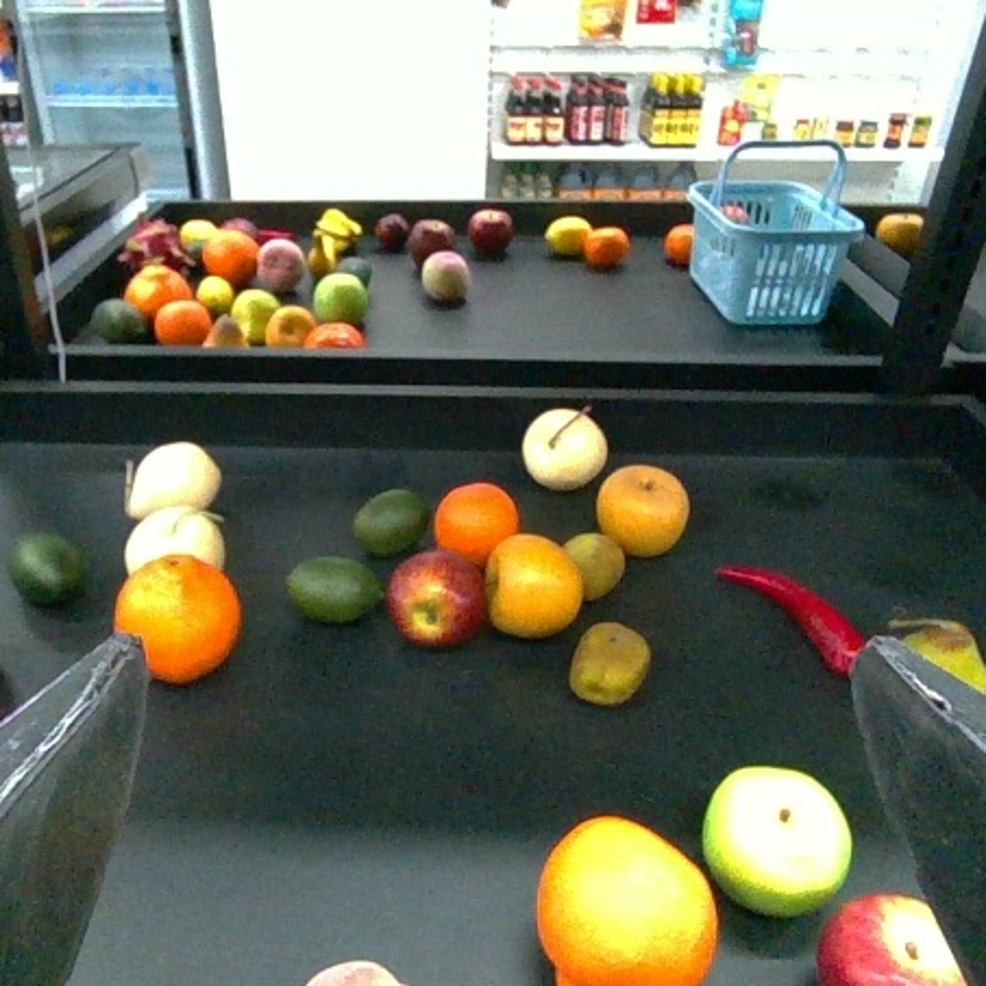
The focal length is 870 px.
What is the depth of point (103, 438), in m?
0.994
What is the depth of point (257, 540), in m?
0.840
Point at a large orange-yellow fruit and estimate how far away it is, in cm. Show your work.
Pixel: (623, 900)
Endpoints: (536, 900), (715, 900)
Size in pixels = 715 - 536 = 179 px
Real size ≈ 9.3 cm
Depth = focal length * real size / size in pixels = 870 * 9.3 / 179 = 45.2 cm
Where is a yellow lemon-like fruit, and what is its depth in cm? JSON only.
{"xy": [569, 236], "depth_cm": 161.1}
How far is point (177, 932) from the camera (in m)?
0.510
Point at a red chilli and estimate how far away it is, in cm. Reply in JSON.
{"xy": [830, 630], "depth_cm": 69.7}
